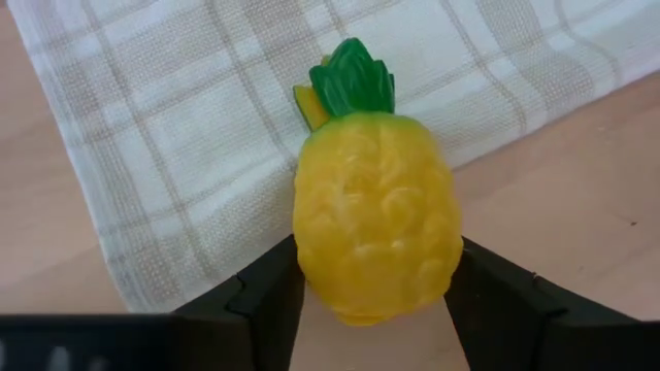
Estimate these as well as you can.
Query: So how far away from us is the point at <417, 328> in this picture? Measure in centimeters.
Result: around 11.6cm
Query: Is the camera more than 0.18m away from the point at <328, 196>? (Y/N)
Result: N
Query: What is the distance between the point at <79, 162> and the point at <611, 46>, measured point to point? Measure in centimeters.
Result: around 19.6cm
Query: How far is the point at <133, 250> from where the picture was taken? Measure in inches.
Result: around 4.4in
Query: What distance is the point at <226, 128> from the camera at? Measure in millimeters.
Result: around 117mm
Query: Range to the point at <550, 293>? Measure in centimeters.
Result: around 6.5cm
